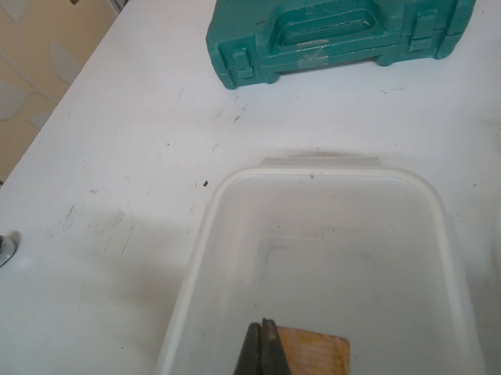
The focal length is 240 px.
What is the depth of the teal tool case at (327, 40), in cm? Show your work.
Actual span ≈ 23.8 cm
Edges: (206, 40), (458, 40)
Span in the image = 458 − 206 = 252 px
Depth = focal length × actual span / span in the image = 240 × 23.8 / 252 = 22.7 cm
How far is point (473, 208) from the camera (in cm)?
17.5
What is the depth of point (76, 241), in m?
0.252
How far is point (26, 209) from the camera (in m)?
0.293
